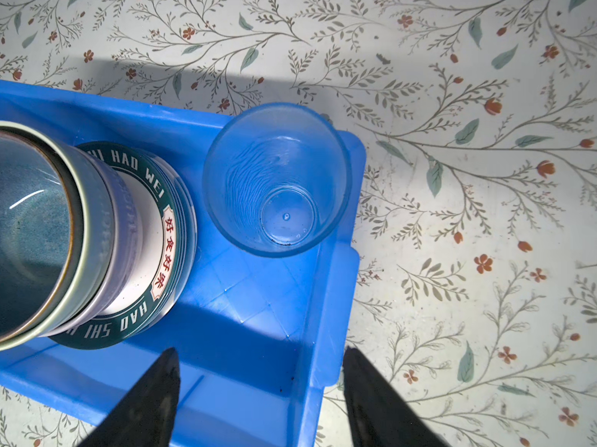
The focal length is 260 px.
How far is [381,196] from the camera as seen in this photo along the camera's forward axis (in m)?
0.29

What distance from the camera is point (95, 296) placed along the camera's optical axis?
18.2cm

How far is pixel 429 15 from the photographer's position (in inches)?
11.84

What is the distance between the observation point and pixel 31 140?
155 millimetres

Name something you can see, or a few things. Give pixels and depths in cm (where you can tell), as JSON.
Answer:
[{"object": "translucent blue tumbler", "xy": [276, 179]}, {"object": "plastic bin", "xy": [247, 330], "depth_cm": 27.2}, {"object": "dark lettered-rim plate", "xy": [163, 246], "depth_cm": 24.6}]

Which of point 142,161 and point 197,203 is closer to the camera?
point 142,161

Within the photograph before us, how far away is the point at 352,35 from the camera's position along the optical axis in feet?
0.99

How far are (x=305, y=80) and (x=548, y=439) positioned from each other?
395 millimetres

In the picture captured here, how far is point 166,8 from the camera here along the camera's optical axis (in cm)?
31.2

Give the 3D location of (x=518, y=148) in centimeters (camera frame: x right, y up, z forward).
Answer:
(21.4, 7.0, 28.7)

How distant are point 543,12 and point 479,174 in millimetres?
171

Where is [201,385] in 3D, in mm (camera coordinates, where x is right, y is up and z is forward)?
(-97, -149, 246)

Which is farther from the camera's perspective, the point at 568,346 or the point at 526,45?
the point at 526,45

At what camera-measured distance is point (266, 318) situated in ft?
0.90

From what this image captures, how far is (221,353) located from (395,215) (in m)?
0.23

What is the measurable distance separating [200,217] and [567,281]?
0.36 metres

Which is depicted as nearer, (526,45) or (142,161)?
(142,161)

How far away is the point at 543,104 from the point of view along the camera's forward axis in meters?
0.29
